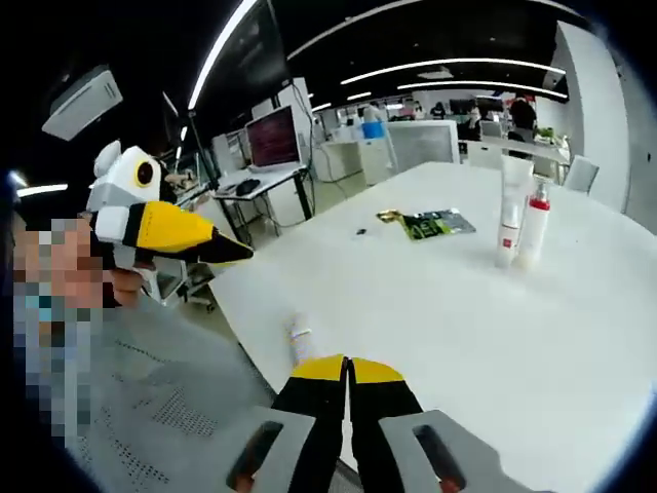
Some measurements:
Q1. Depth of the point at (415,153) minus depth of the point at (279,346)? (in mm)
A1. Around 846 millimeters, I think.

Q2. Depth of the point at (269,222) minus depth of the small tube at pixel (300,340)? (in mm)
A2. Around 1812 millimeters, I think.

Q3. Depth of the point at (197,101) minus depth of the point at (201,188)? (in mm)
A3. Around 1369 millimeters, I think.

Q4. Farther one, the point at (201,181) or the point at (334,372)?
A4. Farther: the point at (201,181)

